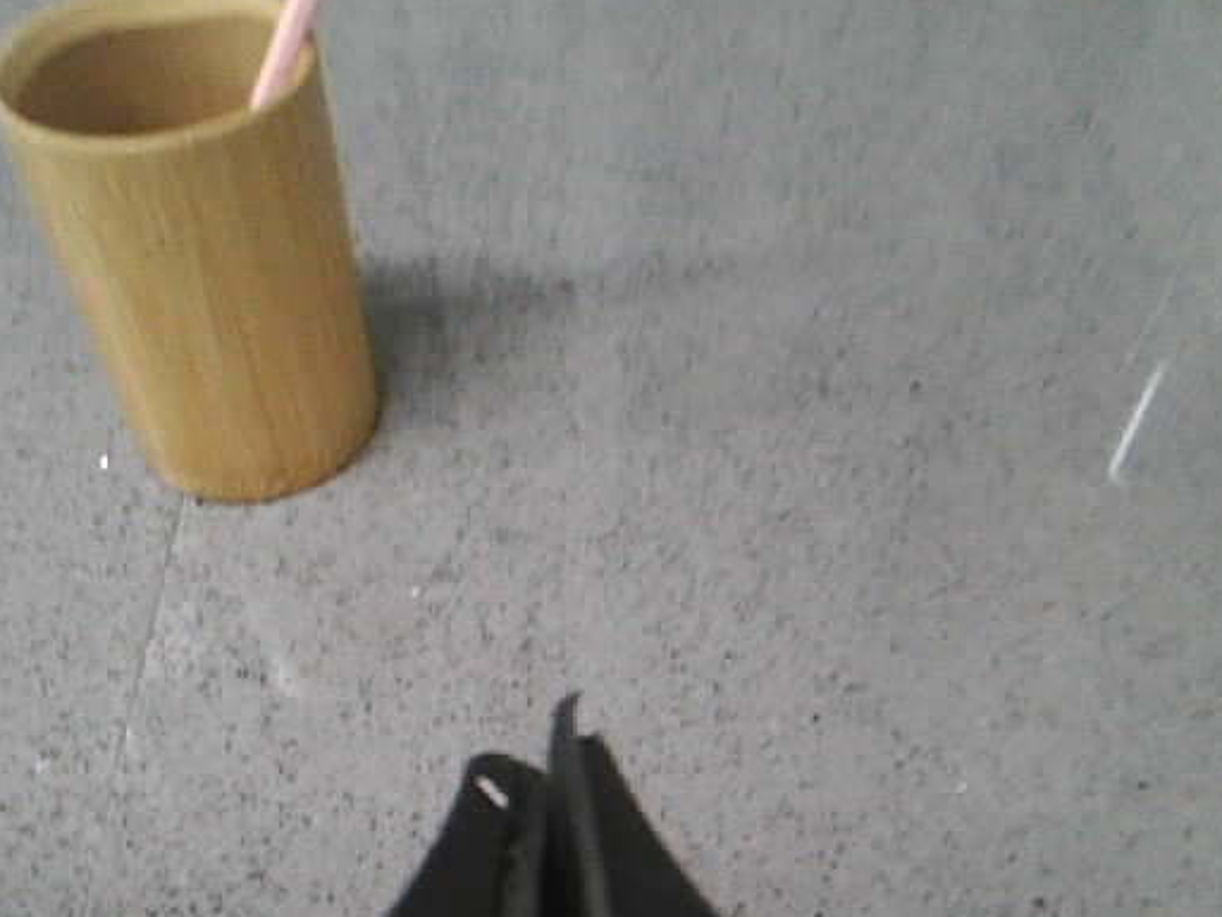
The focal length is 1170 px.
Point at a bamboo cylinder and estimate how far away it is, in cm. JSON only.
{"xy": [189, 211], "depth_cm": 28.4}
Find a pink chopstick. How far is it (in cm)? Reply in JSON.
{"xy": [297, 20], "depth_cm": 28.8}
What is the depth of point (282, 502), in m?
0.370
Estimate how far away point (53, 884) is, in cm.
29.7
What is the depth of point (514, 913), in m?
0.084
